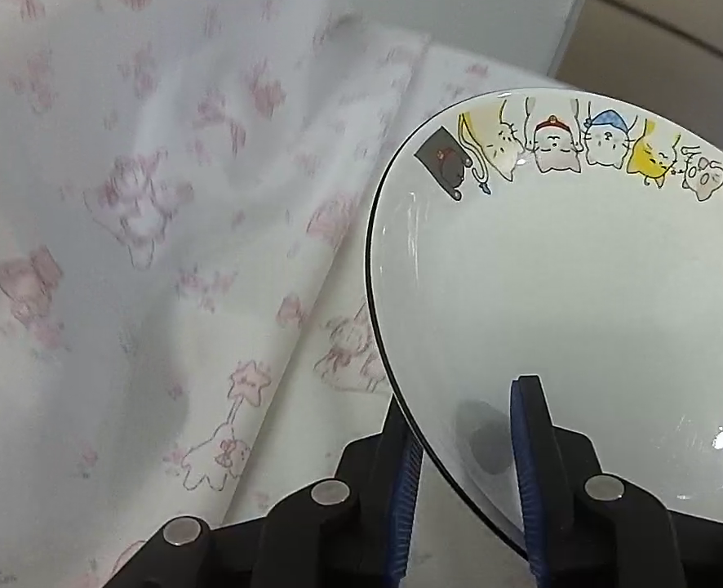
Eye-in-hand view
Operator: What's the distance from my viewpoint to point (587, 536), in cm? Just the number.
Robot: 6.8
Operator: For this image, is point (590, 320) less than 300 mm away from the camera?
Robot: yes
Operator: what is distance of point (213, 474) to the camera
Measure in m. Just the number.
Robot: 0.160
